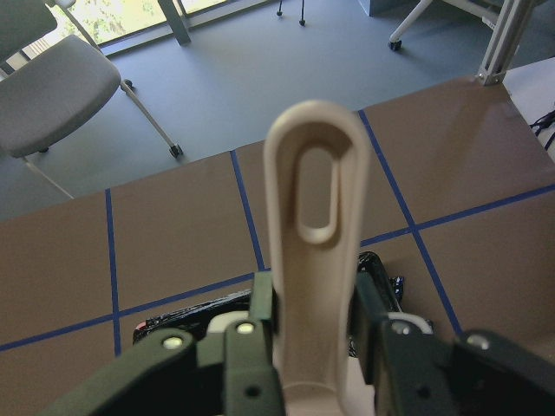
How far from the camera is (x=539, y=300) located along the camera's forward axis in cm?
52.2

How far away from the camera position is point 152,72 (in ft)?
6.622

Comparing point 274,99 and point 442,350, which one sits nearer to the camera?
point 442,350

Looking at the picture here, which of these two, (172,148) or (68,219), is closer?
(68,219)

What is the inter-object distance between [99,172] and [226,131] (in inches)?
22.77

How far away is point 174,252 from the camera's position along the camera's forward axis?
2.132ft

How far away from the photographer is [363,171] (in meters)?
0.113

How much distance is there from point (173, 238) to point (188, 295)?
0.102 m

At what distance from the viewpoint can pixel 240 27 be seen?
207.7cm

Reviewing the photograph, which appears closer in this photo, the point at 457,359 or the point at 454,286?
the point at 457,359

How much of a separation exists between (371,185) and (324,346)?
52.1 cm

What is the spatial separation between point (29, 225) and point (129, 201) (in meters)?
0.186

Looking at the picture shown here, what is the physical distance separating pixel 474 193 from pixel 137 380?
24.08 inches

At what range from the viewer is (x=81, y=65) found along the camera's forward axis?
1372 mm

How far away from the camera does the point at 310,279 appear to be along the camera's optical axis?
0.138 meters

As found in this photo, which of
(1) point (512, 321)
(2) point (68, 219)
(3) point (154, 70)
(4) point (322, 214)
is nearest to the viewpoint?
(1) point (512, 321)

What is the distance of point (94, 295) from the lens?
0.635m

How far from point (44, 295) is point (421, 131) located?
676mm

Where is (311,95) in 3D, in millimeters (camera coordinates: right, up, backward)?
(133, 485, -1754)

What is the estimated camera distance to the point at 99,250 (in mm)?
669

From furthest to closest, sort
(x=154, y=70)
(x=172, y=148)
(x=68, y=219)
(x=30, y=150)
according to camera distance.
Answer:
1. (x=154, y=70)
2. (x=172, y=148)
3. (x=30, y=150)
4. (x=68, y=219)

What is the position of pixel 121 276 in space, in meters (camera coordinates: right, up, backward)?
(-0.257, -0.112, -0.646)

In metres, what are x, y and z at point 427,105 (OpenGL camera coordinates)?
(0.255, 0.177, -0.698)
